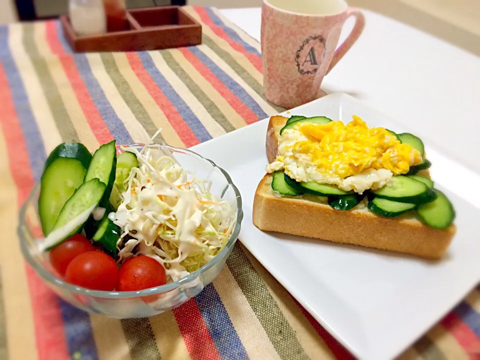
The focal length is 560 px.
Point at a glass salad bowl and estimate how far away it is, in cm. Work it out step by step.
Location: (146, 296)
Endpoints: (46, 282), (240, 220)
Size in pixels = sqrt((240 - 46)^2 + (282 - 220)^2) = 204 px
Real size: about 11.4 cm
Distance = focal length * real size / size in pixels = 560 * 11.4 / 204 = 31.3 cm
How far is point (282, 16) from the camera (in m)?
0.484
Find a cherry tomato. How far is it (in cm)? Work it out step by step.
Location: (93, 271)
Endpoints: (66, 268), (118, 274)
Size in pixels = sqrt((118 - 66)^2 + (274 - 268)^2) = 52 px
Real size: about 2.8 cm
Distance = focal length * real size / size in pixels = 560 * 2.8 / 52 = 30.2 cm
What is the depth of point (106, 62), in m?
0.593
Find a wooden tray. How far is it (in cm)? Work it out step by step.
Location: (141, 32)
Endpoints: (67, 40), (201, 25)
Size in pixels = sqrt((201 - 67)^2 + (40 - 25)^2) = 135 px
Real size: about 15.1 cm
Distance = focal length * real size / size in pixels = 560 * 15.1 / 135 = 62.6 cm
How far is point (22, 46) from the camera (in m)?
0.610
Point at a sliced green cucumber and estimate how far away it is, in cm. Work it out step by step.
Location: (60, 180)
Endpoints: (43, 234), (76, 143)
Size in pixels = sqrt((76 - 43)^2 + (234 - 143)^2) = 97 px
Real size: about 5.9 cm
Distance = focal length * real size / size in pixels = 560 * 5.9 / 97 = 34.1 cm
